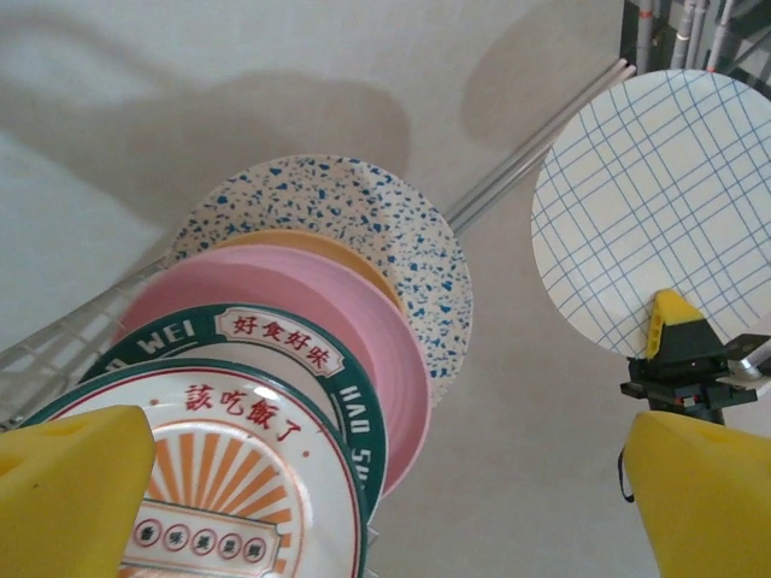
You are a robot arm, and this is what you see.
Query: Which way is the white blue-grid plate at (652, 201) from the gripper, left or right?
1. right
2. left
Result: 1
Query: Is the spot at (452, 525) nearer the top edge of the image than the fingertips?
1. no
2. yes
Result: 1
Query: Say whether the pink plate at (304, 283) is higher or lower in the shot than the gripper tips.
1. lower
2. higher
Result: 2
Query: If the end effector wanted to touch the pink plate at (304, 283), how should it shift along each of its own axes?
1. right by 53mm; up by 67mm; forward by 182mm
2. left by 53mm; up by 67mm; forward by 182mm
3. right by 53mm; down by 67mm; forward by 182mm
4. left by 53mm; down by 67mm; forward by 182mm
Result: 4
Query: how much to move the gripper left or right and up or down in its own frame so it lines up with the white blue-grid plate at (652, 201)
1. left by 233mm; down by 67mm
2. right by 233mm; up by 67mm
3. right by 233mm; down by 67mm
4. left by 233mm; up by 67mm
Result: 3
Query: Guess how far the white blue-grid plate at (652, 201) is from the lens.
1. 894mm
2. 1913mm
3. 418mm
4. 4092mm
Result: 3
